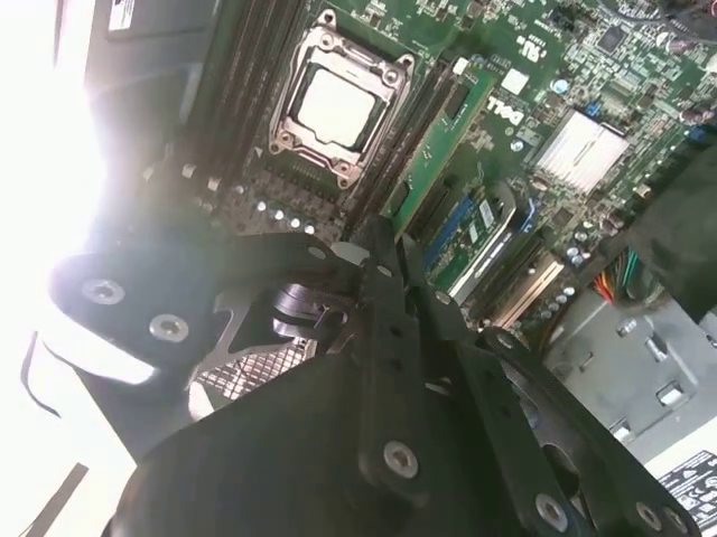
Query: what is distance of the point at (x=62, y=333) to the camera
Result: 7.0 cm
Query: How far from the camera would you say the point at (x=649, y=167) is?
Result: 30.1 cm
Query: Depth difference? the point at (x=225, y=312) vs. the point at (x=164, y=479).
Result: 4.0 cm
